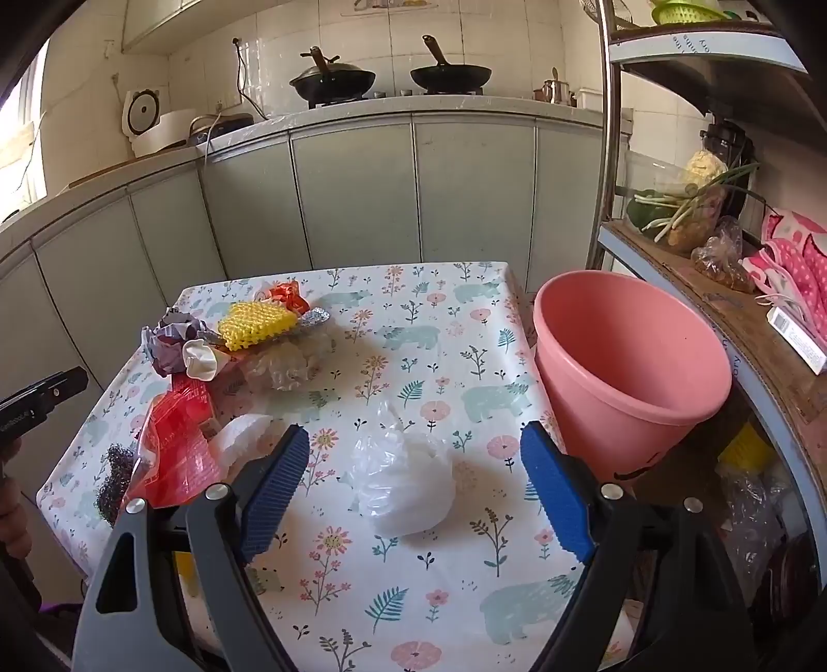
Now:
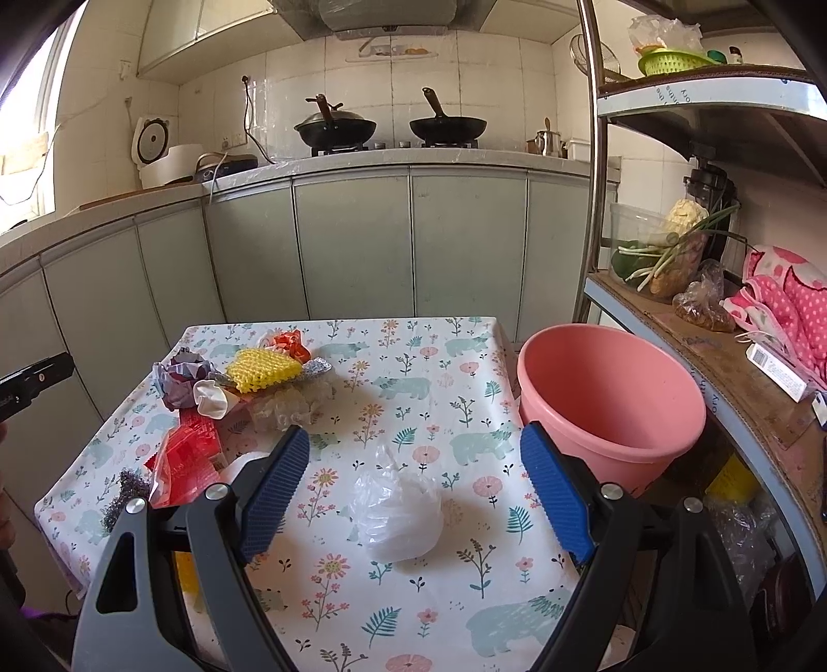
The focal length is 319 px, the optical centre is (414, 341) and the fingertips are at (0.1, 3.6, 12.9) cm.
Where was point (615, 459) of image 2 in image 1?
[638, 418]
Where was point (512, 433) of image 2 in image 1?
[529, 387]
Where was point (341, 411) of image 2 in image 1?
[342, 365]
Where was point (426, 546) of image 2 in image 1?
[435, 518]
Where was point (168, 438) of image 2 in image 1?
[156, 405]
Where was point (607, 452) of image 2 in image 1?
[629, 409]
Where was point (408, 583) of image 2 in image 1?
[416, 560]
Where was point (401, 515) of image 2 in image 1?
[406, 484]
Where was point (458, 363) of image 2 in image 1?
[468, 309]
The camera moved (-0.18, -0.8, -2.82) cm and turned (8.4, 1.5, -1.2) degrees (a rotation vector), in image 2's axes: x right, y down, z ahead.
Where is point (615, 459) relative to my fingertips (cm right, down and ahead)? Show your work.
Match in image 1: (638, 418)
Lens distortion: too large to triangulate
Depth ≈ 20.1 cm
Right of the camera ≈ 15.8 cm
Down from the camera ≈ 9.2 cm
From the fingertips = (right, down, depth) - fingertips = (15.8, 9.2, 20.1) - (0.1, 3.6, 12.9) = (15.7, 5.6, 7.2) cm
Is that point where the fingertips would close? no
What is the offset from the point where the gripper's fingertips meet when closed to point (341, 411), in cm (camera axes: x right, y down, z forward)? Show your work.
Match in image 1: (342, 365)
Lens distortion: too large to triangulate
Depth ≈ 31.5 cm
Right of the camera ≈ -7.4 cm
Down from the camera ≈ 7.2 cm
From the fingertips = (right, down, depth) - fingertips = (-7.4, 7.2, 31.5) - (0.1, 3.6, 12.9) = (-7.5, 3.6, 18.6) cm
Is that point where the fingertips would close? no
